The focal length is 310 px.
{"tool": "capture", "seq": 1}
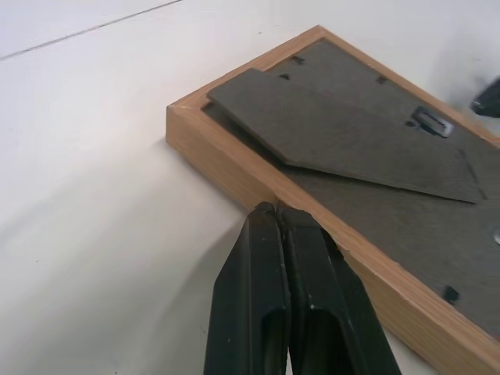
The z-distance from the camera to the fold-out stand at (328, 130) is 11.9 centimetres.
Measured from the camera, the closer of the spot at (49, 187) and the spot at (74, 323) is the spot at (74, 323).
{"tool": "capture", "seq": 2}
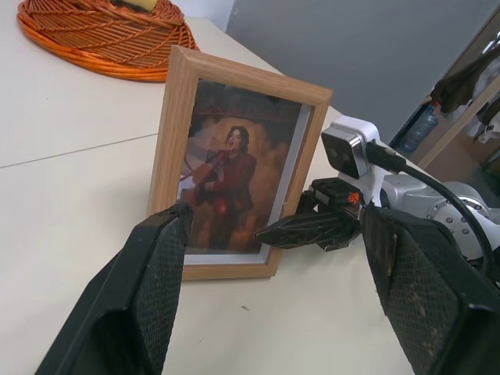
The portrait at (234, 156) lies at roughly 21.0 centimetres from the camera.
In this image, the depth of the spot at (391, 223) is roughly 8.3 centimetres.
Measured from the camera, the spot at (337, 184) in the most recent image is 27.5 centimetres away.
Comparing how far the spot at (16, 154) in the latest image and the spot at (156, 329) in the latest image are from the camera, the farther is the spot at (16, 154) in the latest image.
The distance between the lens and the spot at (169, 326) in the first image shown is 9.9 centimetres.
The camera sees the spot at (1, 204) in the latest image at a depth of 22.6 centimetres.
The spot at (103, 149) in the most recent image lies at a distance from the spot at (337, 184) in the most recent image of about 23.2 centimetres.
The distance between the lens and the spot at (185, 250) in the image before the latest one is 11.4 centimetres.
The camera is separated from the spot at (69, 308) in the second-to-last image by 9.5 centimetres.
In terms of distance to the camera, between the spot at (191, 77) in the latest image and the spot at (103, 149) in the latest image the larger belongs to the spot at (103, 149) in the latest image.
